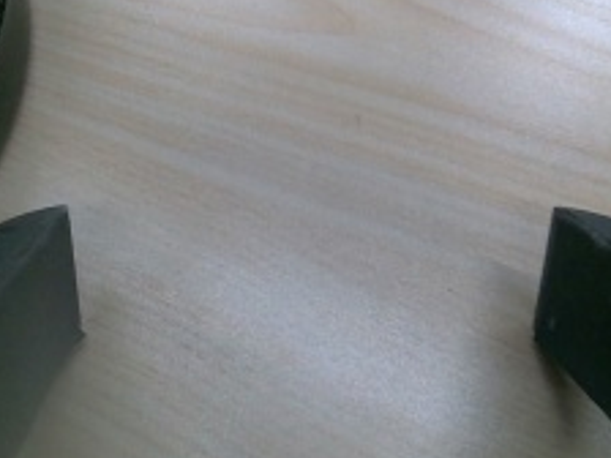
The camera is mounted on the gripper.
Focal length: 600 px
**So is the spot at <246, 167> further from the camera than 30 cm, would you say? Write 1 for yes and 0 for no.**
0

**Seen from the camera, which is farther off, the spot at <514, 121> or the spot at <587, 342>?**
The spot at <514, 121> is farther.

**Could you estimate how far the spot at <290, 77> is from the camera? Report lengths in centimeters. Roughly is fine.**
Approximately 14 cm.

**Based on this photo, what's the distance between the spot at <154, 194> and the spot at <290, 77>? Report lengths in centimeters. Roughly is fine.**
4 cm or so.

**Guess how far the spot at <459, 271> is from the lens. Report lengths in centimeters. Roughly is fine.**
Roughly 12 cm.

